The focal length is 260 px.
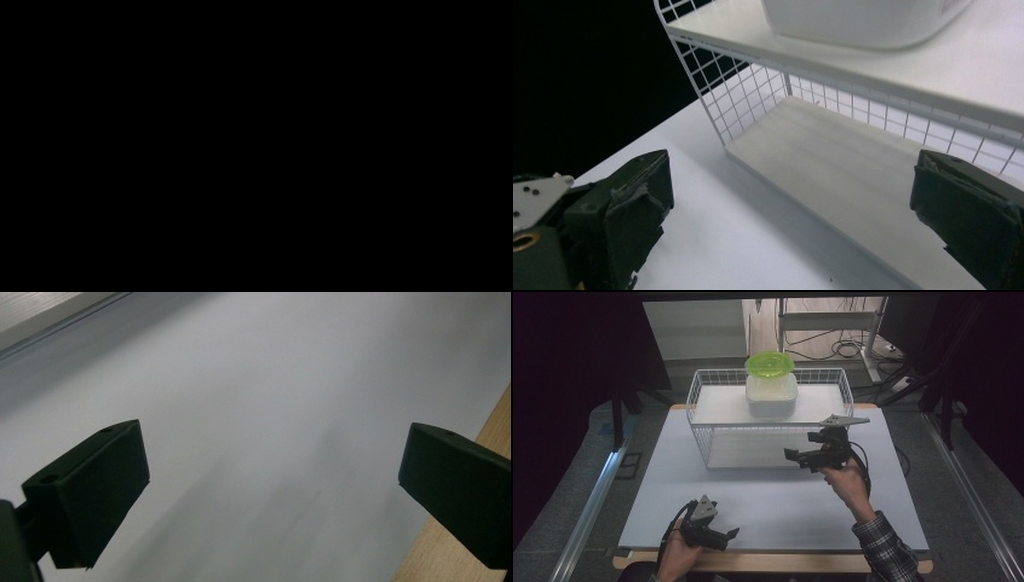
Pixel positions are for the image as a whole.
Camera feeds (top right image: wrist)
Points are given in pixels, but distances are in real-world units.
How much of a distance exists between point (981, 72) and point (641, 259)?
0.143 meters

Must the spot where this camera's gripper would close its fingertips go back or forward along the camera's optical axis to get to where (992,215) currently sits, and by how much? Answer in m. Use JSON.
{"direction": "back", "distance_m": 0.049}

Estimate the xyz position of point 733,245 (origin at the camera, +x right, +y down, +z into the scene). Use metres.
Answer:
(-0.041, 0.118, 0.304)

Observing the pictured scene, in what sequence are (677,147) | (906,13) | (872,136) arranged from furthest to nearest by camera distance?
(677,147), (872,136), (906,13)

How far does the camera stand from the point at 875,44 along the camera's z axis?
0.438 feet

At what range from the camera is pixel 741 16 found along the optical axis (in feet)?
0.798

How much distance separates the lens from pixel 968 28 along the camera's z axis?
133mm

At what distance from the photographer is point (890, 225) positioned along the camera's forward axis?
260 millimetres

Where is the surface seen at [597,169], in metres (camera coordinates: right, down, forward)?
(-0.310, 0.046, 0.474)

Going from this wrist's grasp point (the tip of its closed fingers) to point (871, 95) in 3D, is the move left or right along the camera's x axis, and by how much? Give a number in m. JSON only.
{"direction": "right", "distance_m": 0.044}

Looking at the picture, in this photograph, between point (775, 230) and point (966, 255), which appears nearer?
point (966, 255)

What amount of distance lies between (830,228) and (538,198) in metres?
0.272

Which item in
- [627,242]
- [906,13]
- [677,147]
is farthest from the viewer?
[677,147]

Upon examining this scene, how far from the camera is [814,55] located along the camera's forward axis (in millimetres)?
153

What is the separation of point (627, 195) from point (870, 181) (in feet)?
0.922

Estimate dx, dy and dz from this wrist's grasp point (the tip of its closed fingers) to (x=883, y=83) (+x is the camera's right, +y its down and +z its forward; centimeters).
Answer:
(4.5, -3.5, 1.0)

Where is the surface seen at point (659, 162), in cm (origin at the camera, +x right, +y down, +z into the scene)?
(-3.5, 0.6, 8.4)

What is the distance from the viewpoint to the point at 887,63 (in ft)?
0.422

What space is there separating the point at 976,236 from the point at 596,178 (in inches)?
20.82

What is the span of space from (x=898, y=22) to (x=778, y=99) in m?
0.358

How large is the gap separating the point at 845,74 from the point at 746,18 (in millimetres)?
136

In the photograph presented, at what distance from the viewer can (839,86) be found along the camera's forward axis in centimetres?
14.8

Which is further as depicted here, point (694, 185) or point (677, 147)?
point (677, 147)

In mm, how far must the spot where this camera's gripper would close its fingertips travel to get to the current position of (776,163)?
243

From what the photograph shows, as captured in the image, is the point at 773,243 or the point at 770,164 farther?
the point at 770,164

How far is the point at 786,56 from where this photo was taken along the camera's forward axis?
16.5cm

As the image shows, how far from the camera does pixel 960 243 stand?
0.242 ft
